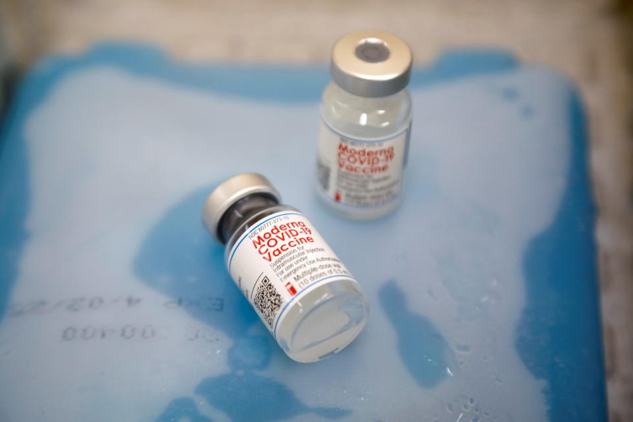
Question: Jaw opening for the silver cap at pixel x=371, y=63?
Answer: The silver cap at pixel x=371, y=63 is roughly 0.02 m across.

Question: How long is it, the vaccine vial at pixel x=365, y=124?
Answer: The longest measurement of the vaccine vial at pixel x=365, y=124 is around 0.05 m.

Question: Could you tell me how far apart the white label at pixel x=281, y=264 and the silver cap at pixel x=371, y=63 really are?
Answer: Taking depth into account, the white label at pixel x=281, y=264 and the silver cap at pixel x=371, y=63 are 0.06 m apart.

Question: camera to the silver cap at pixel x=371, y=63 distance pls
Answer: In this image, the depth of the silver cap at pixel x=371, y=63 is roughly 0.23 m.

